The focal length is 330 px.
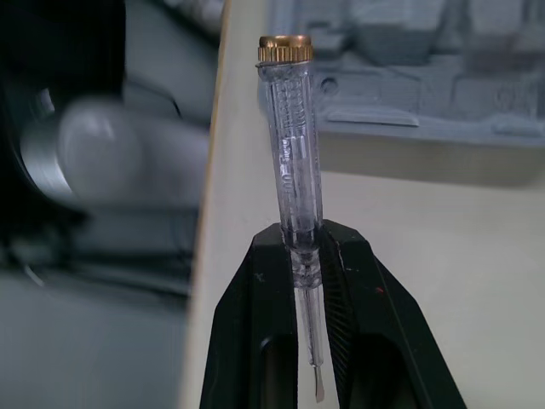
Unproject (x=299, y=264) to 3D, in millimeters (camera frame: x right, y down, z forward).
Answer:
(7, 17, 94)

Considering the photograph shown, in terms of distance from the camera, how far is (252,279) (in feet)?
0.224

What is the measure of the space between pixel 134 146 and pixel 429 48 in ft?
0.757

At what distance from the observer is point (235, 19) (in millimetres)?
158

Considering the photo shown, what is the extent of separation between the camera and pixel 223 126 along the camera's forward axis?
15.8 cm

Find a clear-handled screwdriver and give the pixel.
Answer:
(293, 169)

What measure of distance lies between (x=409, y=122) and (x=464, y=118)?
22 millimetres

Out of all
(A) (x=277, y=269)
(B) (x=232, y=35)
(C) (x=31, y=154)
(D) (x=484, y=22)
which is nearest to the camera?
(A) (x=277, y=269)

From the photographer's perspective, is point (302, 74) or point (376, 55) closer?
point (302, 74)

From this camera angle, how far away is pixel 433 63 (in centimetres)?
13.4

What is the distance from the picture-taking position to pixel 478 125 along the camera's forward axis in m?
0.123

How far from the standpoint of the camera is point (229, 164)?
0.519 feet

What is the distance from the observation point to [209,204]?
0.161 metres

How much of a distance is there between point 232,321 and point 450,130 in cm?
10.8

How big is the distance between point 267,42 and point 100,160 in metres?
0.231

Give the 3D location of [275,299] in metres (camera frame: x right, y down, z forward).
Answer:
(0.001, 0.018, 0.063)

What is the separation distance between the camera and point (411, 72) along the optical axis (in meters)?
0.136

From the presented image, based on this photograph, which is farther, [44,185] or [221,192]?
[44,185]
